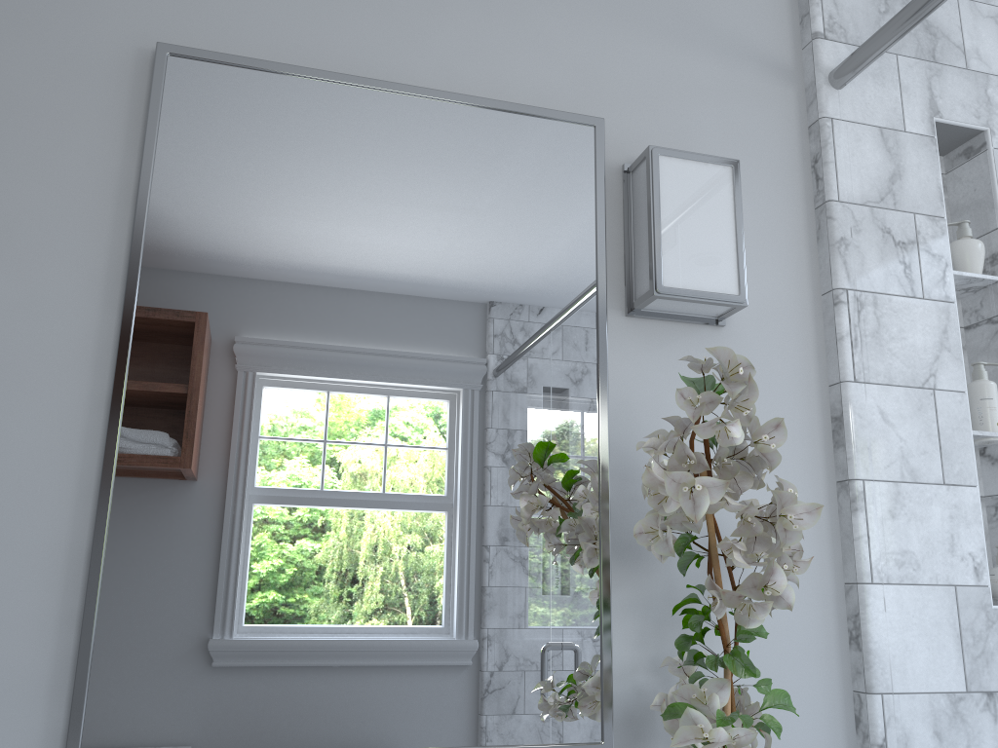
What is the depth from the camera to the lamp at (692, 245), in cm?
139.6
